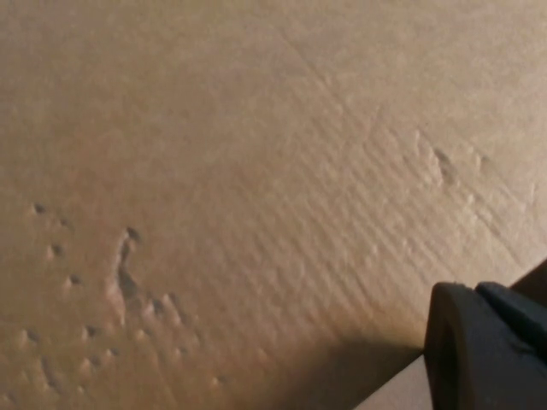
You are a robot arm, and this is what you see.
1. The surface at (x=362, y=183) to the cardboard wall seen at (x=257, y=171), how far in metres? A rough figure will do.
0.03 m
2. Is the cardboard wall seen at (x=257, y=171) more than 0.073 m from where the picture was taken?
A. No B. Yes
B.
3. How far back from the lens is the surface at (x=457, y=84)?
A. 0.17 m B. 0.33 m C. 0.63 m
A.
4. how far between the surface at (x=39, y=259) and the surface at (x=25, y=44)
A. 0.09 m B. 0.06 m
B.
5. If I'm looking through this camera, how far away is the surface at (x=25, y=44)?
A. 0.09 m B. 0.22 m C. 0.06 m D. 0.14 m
D.
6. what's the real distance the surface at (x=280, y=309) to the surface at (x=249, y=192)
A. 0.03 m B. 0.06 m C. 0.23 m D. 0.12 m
A.
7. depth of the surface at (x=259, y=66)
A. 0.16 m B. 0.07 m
A.
